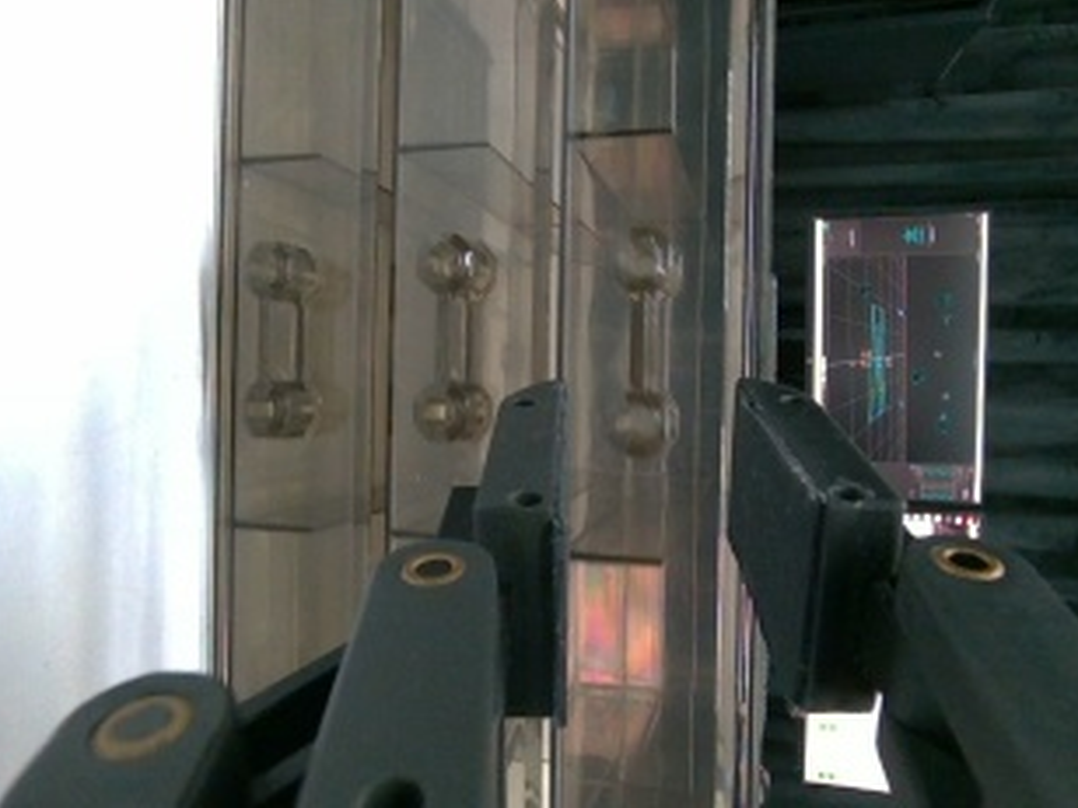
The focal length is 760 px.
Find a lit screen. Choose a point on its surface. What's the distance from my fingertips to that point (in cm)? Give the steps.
Where the fingertips would meet: pixel (646, 432), depth ≈ 11.2 cm
Lit screen: pixel (901, 355), depth ≈ 144.7 cm
Ahead = object depth - fingertip depth = 144.7 - 11.2 = 133.5 cm
Right of the fingertips ≈ 59.1 cm
Down from the fingertips ≈ -6.9 cm
Straight-line distance = √(ahead² + right² + down²) = √(133.5² + 59.1² + (-6.9)²) = 146.2 cm
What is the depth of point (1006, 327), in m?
1.669
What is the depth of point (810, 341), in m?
1.488
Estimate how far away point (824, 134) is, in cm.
171.0
